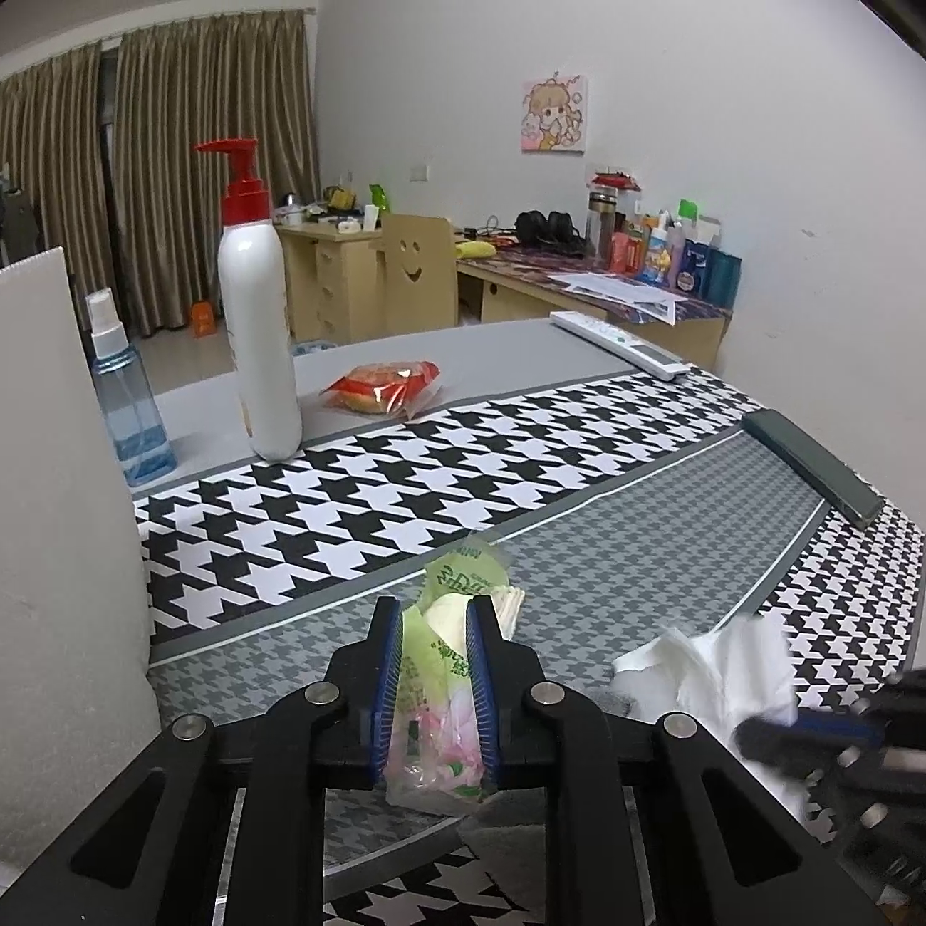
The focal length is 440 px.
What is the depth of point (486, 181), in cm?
141.8
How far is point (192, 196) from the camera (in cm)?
238.5
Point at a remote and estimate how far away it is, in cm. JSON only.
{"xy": [621, 344], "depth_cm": 42.3}
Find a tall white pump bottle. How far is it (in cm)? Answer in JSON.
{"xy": [257, 319], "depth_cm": 20.9}
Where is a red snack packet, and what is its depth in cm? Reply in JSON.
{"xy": [384, 387], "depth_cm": 30.3}
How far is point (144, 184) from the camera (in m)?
2.088
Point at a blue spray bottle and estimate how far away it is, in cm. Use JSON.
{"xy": [127, 399], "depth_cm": 22.1}
